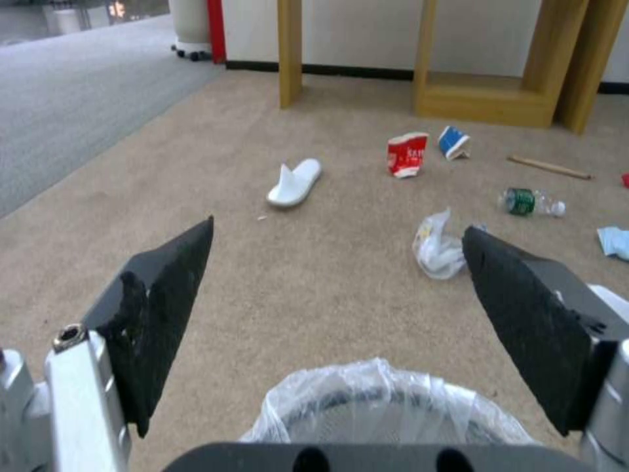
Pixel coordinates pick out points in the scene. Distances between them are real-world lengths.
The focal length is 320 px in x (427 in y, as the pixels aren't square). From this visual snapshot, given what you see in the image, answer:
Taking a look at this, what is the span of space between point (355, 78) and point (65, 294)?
176.3 cm

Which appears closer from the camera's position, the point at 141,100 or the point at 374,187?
the point at 374,187

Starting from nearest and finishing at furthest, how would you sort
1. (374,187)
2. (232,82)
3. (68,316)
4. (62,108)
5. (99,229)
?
(68,316) < (99,229) < (374,187) < (62,108) < (232,82)

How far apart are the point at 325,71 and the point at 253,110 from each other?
2.403 ft

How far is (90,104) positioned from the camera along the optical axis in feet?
5.28

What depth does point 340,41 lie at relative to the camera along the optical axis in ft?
6.59

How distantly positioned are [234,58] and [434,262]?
73.65 inches

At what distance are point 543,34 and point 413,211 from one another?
4.019ft

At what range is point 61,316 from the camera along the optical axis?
2.096 feet

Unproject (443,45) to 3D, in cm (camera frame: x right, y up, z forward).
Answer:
(76.0, 86.2, 191.5)

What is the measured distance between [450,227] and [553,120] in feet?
3.37

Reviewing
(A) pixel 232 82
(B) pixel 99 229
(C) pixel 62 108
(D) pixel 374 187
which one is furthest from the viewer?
(A) pixel 232 82

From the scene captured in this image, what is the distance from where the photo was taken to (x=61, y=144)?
4.116ft

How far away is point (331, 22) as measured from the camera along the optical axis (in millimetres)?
1980

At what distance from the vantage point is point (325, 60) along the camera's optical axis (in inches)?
81.03

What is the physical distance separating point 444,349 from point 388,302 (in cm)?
13.0

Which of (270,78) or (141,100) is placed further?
(270,78)

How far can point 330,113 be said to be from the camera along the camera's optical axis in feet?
5.02

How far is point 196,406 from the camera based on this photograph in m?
0.51

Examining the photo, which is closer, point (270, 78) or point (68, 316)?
point (68, 316)

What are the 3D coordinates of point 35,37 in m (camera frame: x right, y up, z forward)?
(-2.708, 1.447, 3.065)

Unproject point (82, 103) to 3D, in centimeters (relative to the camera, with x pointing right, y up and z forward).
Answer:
(-119.3, 51.7, 162.5)

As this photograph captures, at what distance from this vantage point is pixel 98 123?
4.648 ft
